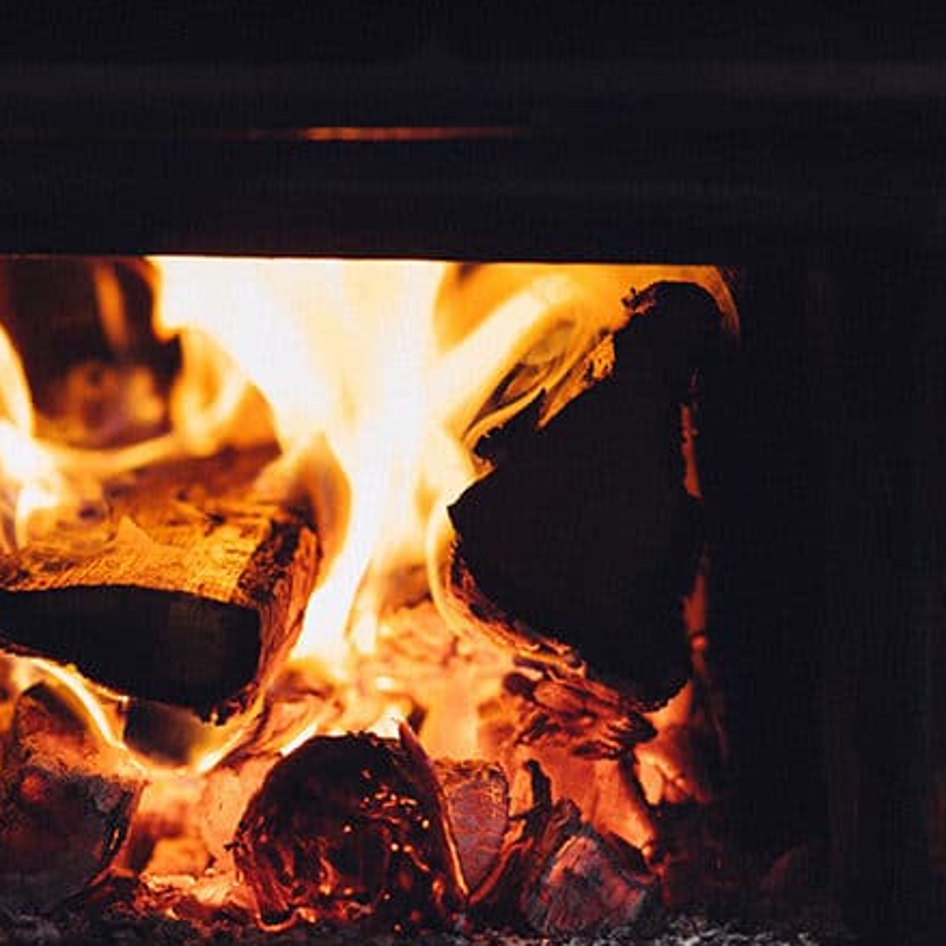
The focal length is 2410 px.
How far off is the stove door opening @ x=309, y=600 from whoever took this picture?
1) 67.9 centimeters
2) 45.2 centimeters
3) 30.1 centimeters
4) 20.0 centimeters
1
